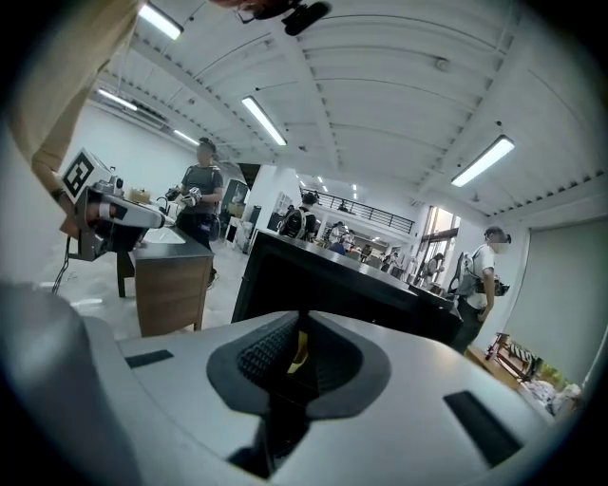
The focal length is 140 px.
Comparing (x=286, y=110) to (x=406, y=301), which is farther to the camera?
(x=286, y=110)

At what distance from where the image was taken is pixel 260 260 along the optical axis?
293 millimetres

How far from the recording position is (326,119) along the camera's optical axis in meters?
1.813

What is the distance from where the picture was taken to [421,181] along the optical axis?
7.665 feet

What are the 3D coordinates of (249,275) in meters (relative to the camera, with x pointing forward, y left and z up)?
(0.299, 0.117, -0.077)

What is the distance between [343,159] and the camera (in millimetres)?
2924

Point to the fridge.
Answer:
[333, 286]

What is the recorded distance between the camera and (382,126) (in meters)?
1.584

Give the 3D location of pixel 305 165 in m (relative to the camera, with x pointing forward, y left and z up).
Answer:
(3.487, -0.075, 1.964)

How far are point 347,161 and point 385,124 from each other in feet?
4.699

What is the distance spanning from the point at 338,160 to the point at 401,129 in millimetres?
1670

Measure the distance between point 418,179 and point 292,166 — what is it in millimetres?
3060

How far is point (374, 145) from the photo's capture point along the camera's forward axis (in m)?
2.062

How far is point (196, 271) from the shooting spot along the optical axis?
75.2 cm

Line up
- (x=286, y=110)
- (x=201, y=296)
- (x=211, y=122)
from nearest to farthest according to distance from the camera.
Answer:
1. (x=201, y=296)
2. (x=286, y=110)
3. (x=211, y=122)

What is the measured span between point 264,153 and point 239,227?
2259 mm

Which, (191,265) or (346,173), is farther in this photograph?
(346,173)

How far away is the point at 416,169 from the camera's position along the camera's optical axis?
2.089m
